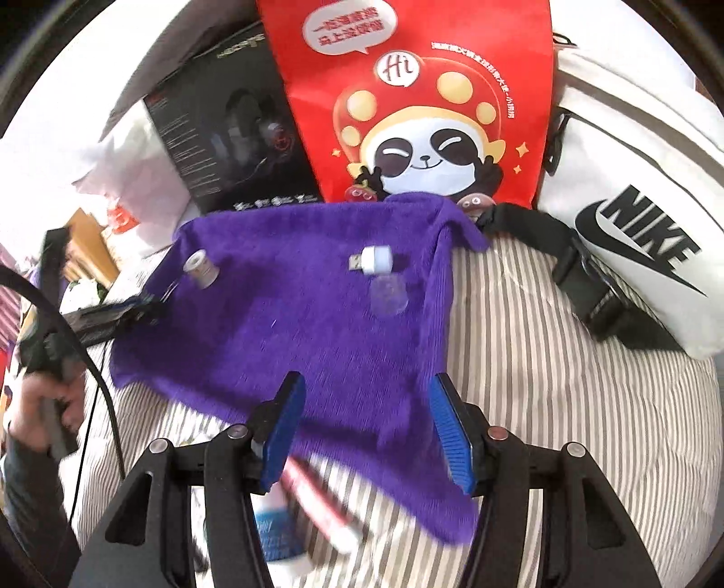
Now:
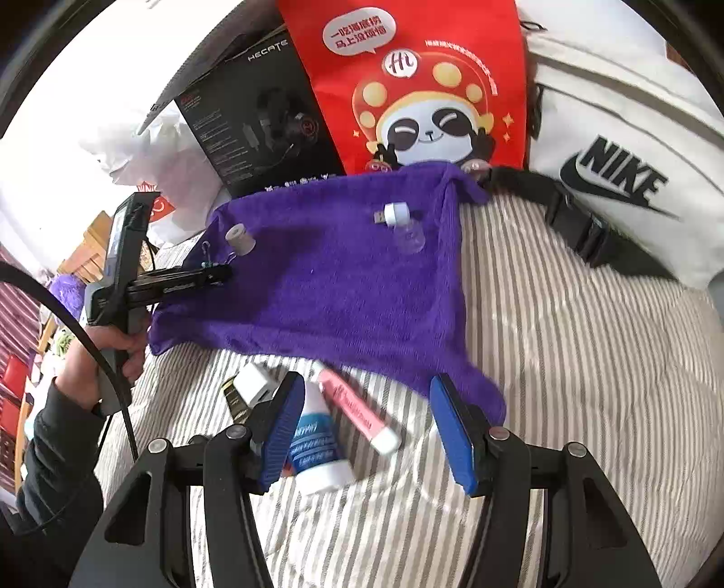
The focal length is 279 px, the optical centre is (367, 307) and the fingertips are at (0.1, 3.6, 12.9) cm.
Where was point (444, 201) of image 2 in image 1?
[435, 252]
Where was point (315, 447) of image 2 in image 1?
[270, 544]
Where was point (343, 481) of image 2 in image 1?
[300, 574]
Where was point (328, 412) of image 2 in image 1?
[285, 506]
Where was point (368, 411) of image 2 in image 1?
[328, 506]
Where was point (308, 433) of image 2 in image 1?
[263, 532]
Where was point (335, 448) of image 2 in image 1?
[292, 544]
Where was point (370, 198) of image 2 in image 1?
[347, 235]
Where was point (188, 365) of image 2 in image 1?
[147, 410]
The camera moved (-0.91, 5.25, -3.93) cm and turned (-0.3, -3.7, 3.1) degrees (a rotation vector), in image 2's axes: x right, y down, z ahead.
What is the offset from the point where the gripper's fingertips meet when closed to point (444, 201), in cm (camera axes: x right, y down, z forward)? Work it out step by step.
Same point in image 1: (435, 252)
Lens distortion: too large to triangulate
Depth ≈ 24.1 cm
Right of the camera ≈ 7.1 cm
Down from the camera ≈ -9.9 cm
Offset = (right, down, depth) - fingertips = (7.1, -9.9, 24.1) - (0.1, 3.6, 12.9) = (7.0, -13.5, 11.2) cm
Is that point where the fingertips would close? no
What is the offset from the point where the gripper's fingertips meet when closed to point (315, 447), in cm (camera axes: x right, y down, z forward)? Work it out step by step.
Same point in image 1: (270, 544)
Lens distortion: too large to triangulate
Depth ≈ 14.9 cm
Right of the camera ≈ -3.1 cm
Down from the camera ≈ 8.3 cm
Offset = (right, down, depth) - fingertips = (-3.1, 8.3, 14.9) - (0.1, 3.6, 12.9) = (-3.2, 4.7, 2.0) cm
Is that point where the fingertips would close? no
